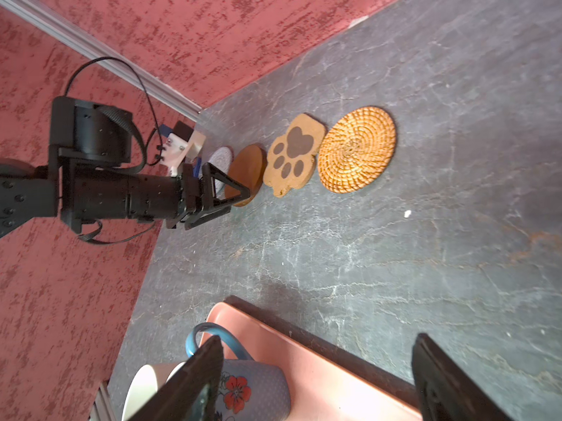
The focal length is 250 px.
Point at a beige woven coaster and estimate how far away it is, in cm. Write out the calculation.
Location: (358, 145)
Edge pixels: (323, 183), (389, 117)
Apparent span = √((389 - 323)² + (183 - 117)²) = 93 px
Actual span ≈ 10.6 cm
Depth = focal length × actual span / apparent span = 250 × 10.6 / 93 = 28.5 cm
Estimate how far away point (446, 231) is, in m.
0.210
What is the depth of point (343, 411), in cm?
21.8
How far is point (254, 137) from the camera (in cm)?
47.4
